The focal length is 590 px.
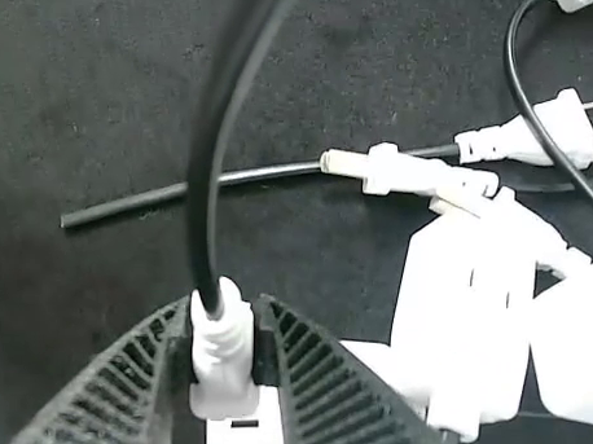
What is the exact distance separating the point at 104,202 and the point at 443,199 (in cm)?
11.0

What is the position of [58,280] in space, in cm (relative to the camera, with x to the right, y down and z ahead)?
(-7.5, 1.8, 18.1)

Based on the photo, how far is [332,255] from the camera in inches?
7.20

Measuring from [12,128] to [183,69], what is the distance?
65 millimetres

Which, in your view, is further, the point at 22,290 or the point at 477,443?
the point at 22,290

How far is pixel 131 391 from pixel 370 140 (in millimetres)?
130

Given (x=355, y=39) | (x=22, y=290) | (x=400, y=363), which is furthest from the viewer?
(x=355, y=39)

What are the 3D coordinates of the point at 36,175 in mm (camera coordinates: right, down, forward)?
(-89, -16, 199)

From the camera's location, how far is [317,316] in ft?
0.572

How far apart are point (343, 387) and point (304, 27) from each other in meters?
0.162

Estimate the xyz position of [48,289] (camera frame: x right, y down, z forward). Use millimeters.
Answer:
(-77, 21, 180)

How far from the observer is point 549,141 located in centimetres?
19.0

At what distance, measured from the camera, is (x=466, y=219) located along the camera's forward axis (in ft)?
0.556

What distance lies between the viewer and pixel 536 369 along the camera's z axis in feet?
0.489

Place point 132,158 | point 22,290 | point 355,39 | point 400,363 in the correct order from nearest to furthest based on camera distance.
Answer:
point 400,363
point 22,290
point 132,158
point 355,39

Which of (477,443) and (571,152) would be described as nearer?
(477,443)

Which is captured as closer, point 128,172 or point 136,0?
point 128,172

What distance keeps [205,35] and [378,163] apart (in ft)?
0.305

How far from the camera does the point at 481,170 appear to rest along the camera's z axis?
19.5 cm

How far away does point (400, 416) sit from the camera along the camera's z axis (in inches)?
3.68

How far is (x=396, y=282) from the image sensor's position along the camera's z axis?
0.179 meters

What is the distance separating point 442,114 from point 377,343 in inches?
3.34

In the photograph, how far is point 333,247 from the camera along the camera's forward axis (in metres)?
0.184
